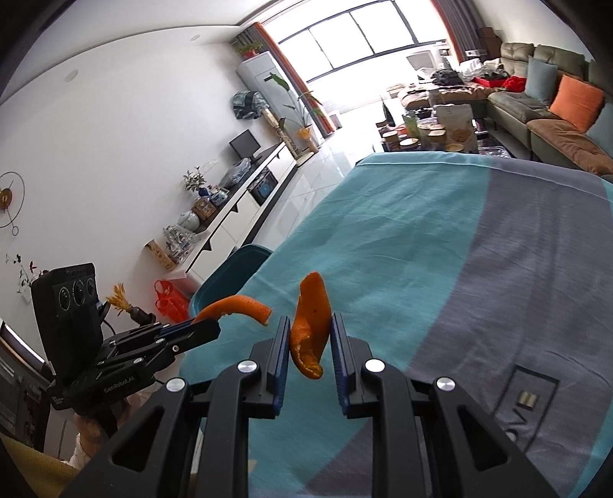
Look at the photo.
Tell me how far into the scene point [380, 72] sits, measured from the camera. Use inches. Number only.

120.5

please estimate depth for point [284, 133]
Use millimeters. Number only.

2757

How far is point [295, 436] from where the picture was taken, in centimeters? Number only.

13.3

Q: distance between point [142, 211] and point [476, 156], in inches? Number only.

78.7

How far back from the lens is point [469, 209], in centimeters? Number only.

18.2

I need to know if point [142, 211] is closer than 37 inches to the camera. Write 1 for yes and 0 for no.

0

